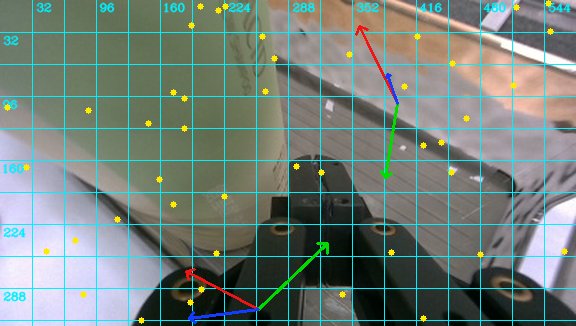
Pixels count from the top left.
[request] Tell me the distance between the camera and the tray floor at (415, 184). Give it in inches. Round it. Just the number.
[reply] 7
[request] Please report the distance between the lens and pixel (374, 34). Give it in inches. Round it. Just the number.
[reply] 6
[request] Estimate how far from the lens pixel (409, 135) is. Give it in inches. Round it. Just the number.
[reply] 8
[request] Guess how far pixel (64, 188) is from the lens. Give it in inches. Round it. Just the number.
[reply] 8
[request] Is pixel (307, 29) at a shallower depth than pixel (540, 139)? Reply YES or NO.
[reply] NO
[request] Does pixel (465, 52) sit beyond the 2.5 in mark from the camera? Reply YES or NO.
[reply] YES
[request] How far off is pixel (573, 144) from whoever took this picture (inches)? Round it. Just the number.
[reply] 5
